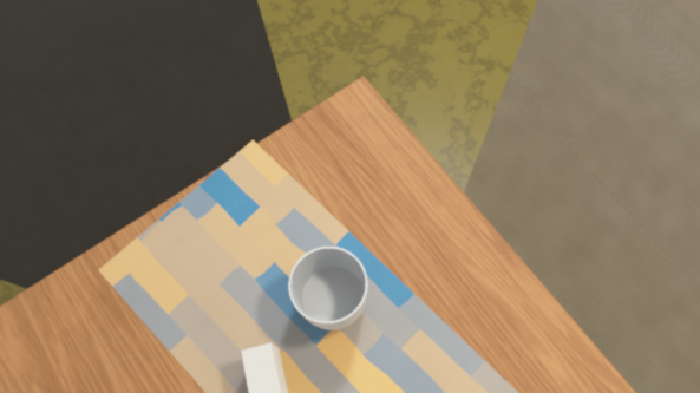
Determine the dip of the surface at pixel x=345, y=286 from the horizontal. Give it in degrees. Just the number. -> 0
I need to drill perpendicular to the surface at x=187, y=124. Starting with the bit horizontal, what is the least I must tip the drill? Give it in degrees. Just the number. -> 0
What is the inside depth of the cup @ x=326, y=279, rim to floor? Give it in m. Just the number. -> 0.058
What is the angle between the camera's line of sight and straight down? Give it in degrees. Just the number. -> 23
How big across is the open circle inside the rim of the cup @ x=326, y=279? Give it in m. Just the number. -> 0.069
